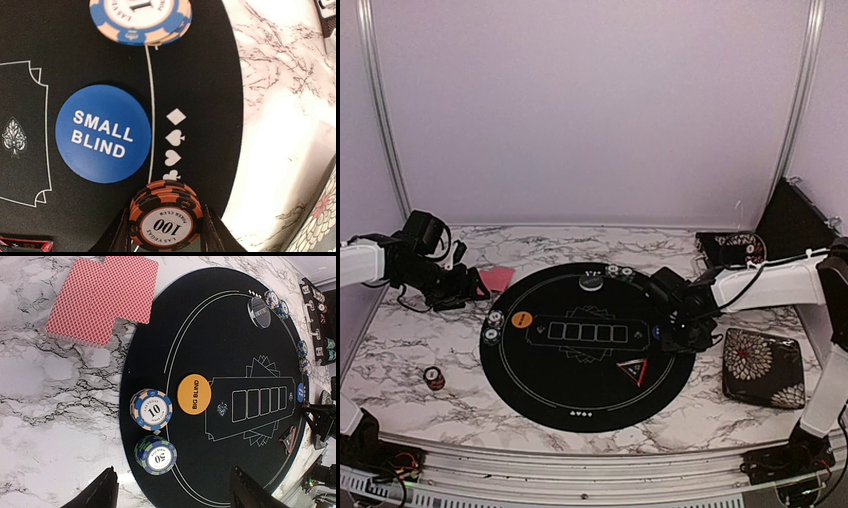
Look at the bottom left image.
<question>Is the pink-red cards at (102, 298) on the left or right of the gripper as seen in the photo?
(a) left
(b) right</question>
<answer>(a) left</answer>
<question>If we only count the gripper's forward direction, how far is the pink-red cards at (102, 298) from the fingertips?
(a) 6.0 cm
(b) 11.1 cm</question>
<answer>(b) 11.1 cm</answer>
